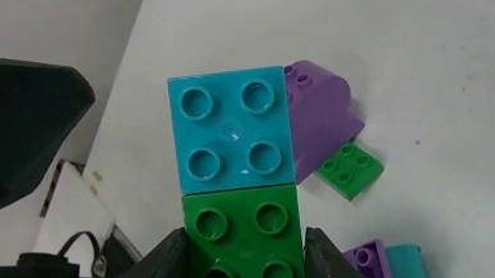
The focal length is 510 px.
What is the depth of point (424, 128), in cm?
31.7
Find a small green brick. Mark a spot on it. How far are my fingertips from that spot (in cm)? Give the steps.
Where the fingertips would meet: pixel (250, 239), depth ~ 14.9 cm
Small green brick: pixel (350, 171), depth ~ 33.2 cm
Ahead = object depth - fingertip depth = 33.2 - 14.9 = 18.3 cm
Right of the fingertips ~ 5.8 cm
Down from the fingertips ~ -2.0 cm
Distance = sqrt(ahead**2 + right**2 + down**2) = sqrt(18.3**2 + 5.8**2 + (-2.0)**2) = 19.3 cm
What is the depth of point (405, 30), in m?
0.340
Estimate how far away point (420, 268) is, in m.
0.280
